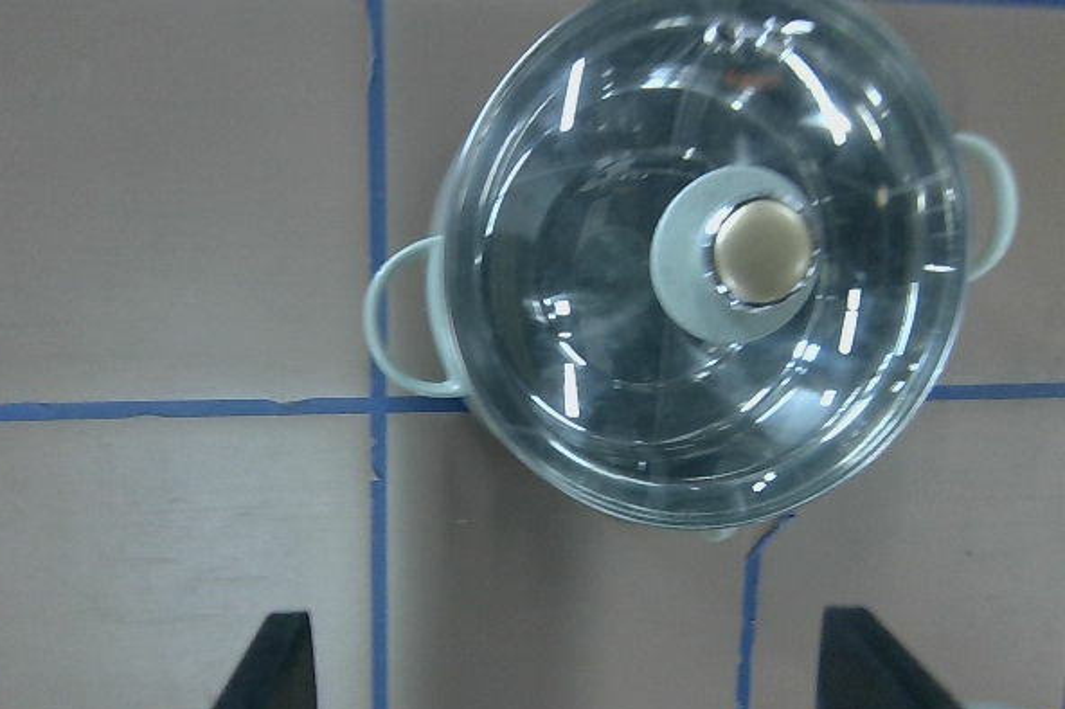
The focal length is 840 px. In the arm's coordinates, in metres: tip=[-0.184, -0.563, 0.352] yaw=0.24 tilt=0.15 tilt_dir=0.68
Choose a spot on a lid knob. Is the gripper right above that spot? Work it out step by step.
Lid knob: at (763, 252)
Where the gripper would land: (457, 411)
Offset right in the image ≈ 0.102 m
Offset up in the image ≈ 0.080 m
Image right, in the arm's axes = (cos(yaw), sin(yaw)) = (cos(0.24), sin(0.24)) = (0.971, 0.238)
Image up, in the arm's axes = (-sin(yaw), cos(yaw)) = (-0.238, 0.971)
Move = offset right × image right + offset up × image up = 0.102 × (0.971, 0.238) + 0.080 × (-0.238, 0.971) = (0.080, 0.102) m
Target = tip + move = (-0.184, -0.563) + (0.080, 0.102) = (-0.104, -0.461) m
Distance to move = √(0.080² + 0.102²) = 0.130 m
Lined up (within 0.02 m)? 0.130 ≥ 0.02, so no
